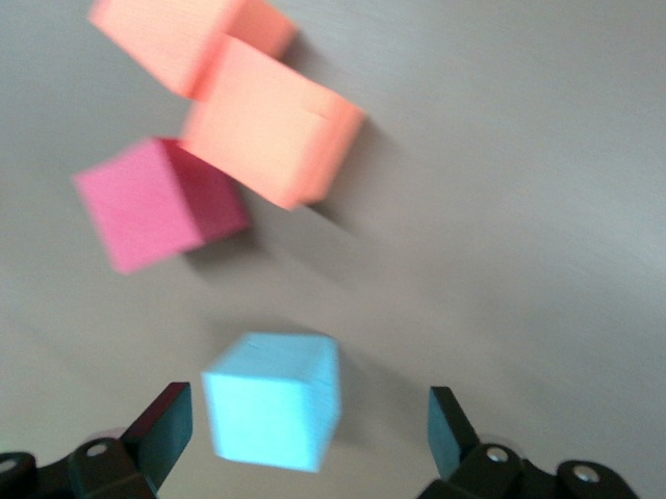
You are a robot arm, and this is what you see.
What is the separation between the fingertips and the light blue block in m? Reply in plain English.

The light blue block sits 0.068 m from the gripper's fingertips.

